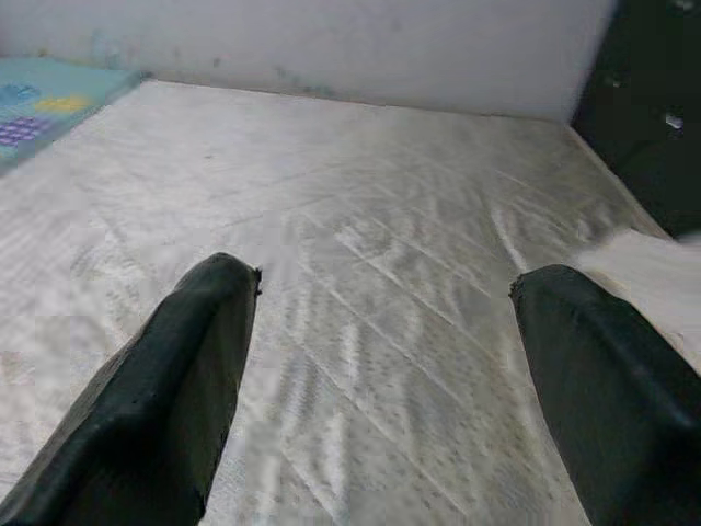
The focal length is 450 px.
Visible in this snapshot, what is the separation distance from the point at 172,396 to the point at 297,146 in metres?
0.99

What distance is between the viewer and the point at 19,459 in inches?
16.79

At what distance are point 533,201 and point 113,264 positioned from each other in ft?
2.52

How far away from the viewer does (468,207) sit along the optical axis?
86.3cm

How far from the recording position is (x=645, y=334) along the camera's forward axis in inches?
2.76

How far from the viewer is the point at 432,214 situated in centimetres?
83.5

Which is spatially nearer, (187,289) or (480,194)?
(187,289)

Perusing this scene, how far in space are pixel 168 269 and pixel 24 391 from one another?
228 millimetres

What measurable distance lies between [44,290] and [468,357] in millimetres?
569

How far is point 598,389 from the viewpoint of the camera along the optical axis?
71 mm

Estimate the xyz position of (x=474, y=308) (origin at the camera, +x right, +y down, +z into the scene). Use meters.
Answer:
(0.179, 0.070, 0.646)

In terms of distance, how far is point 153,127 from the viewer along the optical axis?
102.7cm

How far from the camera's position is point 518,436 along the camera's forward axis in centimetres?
49.2

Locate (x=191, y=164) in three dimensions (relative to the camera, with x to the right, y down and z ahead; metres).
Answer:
(-0.322, -0.192, 0.905)

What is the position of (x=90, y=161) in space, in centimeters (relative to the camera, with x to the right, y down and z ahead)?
(-51.5, -19.5, 88.5)

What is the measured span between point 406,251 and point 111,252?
1.499ft

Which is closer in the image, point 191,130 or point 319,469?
point 319,469

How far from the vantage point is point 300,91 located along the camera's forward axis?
4.245 feet

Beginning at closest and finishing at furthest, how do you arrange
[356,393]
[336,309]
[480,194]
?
[356,393], [336,309], [480,194]

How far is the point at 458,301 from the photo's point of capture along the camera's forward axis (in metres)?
0.65

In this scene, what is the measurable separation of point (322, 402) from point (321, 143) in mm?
685

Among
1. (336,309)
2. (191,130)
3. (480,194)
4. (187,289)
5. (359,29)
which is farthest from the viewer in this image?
(359,29)

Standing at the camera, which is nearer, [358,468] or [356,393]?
[358,468]
